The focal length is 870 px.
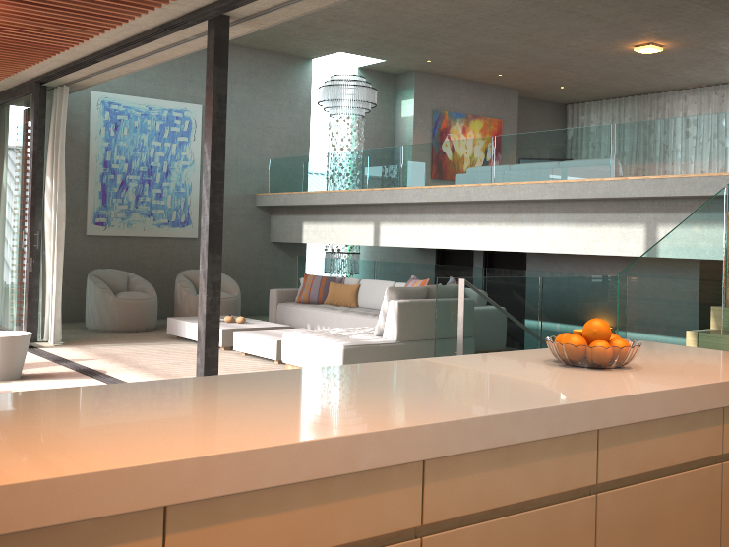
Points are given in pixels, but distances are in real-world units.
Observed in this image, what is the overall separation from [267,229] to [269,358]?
550 centimetres

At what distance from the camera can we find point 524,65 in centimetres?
1447

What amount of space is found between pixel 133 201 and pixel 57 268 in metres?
3.05

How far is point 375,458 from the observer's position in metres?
1.85

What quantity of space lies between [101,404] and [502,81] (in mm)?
14799

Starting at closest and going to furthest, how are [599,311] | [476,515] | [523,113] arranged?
1. [476,515]
2. [599,311]
3. [523,113]

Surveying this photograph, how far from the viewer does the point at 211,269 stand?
649 cm

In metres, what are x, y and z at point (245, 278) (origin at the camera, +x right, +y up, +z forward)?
(-1.90, -0.08, 13.97)

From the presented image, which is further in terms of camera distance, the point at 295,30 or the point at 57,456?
the point at 295,30

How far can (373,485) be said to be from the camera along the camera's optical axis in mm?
1871

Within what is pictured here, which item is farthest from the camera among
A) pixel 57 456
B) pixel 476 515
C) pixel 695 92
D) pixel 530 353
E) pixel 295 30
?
pixel 695 92

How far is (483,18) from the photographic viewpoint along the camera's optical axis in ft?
37.6

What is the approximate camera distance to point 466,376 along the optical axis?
2.61 metres

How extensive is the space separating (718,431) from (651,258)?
344 cm

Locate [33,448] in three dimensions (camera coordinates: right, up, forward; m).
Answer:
(-0.61, -0.32, 1.63)

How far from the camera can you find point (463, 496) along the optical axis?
80.1 inches

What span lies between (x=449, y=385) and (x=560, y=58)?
12349mm

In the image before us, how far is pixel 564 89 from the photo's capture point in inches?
653

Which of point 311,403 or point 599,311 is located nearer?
point 311,403

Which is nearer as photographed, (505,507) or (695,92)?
(505,507)

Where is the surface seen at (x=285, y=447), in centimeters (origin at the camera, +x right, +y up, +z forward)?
(-15, -34, 171)

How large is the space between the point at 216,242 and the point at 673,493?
14.8 feet

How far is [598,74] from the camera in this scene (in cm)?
1502
